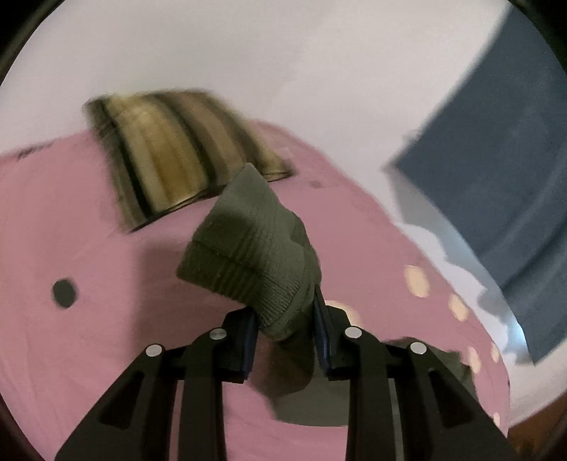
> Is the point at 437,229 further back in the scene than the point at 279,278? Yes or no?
yes
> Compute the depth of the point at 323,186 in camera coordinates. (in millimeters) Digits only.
569
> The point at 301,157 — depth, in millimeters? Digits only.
647
